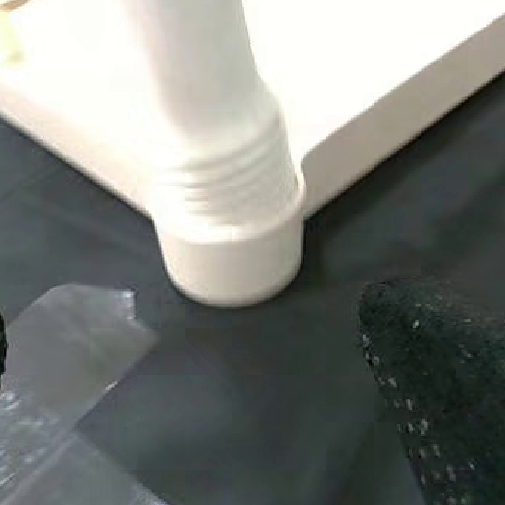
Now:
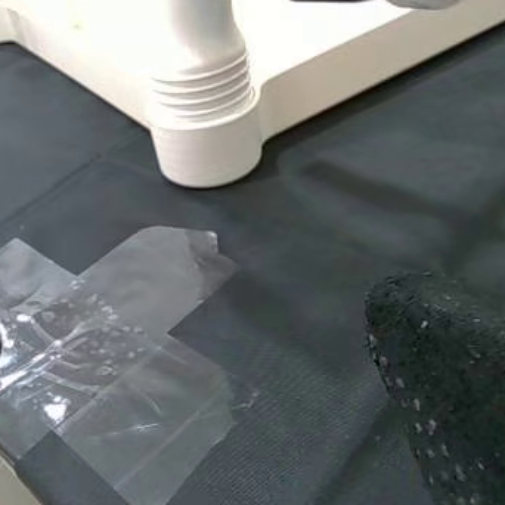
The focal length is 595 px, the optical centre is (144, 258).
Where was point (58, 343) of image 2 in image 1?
out of view
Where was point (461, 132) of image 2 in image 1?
hidden
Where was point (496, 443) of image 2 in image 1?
on the gripper
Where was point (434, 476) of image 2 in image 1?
on the gripper
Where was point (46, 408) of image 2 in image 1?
out of view
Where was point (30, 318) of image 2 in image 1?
out of view
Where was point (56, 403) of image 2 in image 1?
out of view
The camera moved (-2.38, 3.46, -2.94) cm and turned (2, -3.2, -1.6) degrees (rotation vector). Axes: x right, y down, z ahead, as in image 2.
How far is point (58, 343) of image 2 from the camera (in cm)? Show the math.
Match in image 1: out of view, so can't triangulate
Depth ≈ 23.6 cm
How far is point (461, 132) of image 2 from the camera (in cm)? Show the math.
Match in image 1: hidden, so can't triangulate
Depth ≈ 28.8 cm
